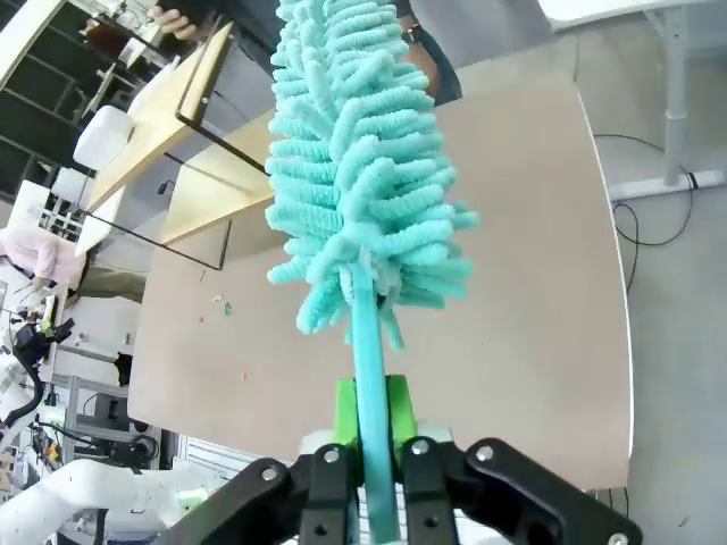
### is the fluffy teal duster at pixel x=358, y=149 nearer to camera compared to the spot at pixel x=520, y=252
Yes

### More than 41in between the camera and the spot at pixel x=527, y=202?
No

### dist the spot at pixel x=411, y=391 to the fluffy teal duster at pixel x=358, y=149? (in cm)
Approx. 48.8cm

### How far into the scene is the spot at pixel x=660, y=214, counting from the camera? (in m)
Approx. 1.087m

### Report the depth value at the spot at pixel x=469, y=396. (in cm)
Approx. 51.7cm

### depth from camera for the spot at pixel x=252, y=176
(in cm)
Approx. 70.4cm

